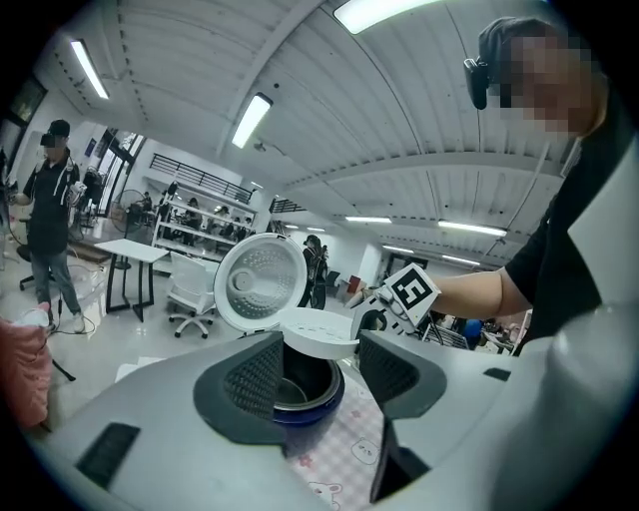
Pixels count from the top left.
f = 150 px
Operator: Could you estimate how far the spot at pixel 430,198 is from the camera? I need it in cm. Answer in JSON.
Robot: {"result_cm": 235.0}
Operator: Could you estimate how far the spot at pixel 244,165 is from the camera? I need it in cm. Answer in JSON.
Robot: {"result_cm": 316.4}
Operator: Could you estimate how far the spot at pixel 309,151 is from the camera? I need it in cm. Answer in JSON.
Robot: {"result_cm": 226.8}
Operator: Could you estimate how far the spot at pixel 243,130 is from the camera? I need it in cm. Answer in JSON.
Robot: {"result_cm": 147.8}
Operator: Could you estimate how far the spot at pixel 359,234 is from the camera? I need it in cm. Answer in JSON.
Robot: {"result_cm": 520.9}
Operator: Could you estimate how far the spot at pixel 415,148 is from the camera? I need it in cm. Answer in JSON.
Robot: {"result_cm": 147.2}
